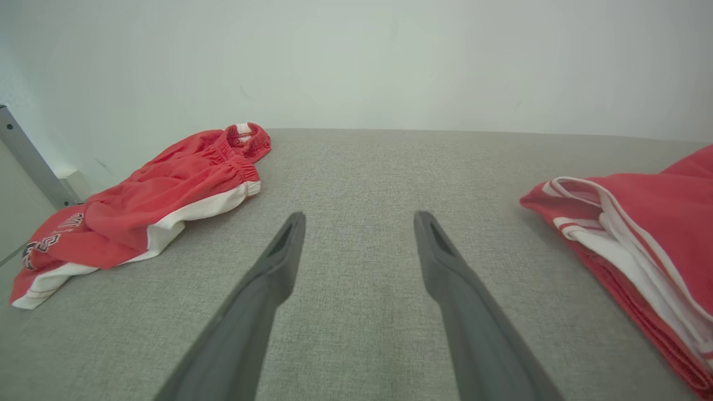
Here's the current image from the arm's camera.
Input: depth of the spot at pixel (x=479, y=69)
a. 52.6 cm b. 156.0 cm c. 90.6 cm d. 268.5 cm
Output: a
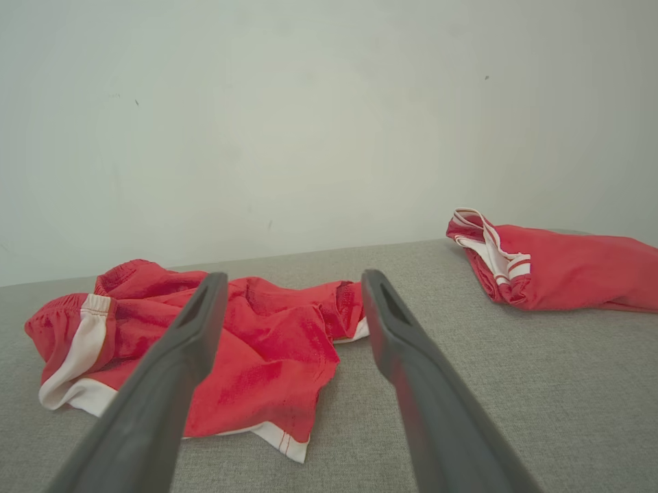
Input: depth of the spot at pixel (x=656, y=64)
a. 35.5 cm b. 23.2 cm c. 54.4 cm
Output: c
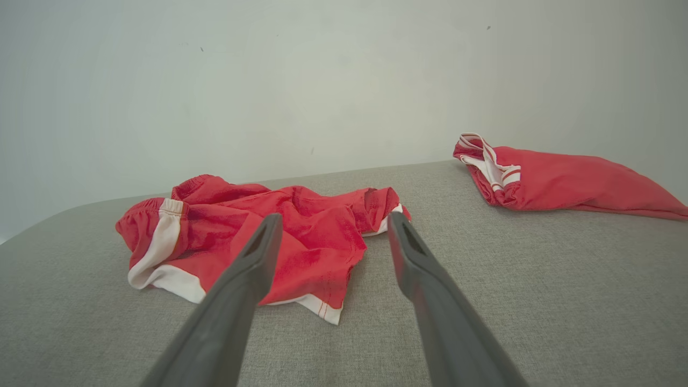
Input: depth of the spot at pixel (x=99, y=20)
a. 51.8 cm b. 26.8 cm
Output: a
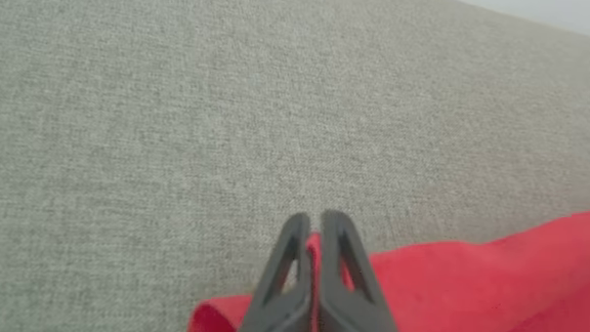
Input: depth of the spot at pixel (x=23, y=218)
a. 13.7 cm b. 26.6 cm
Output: a
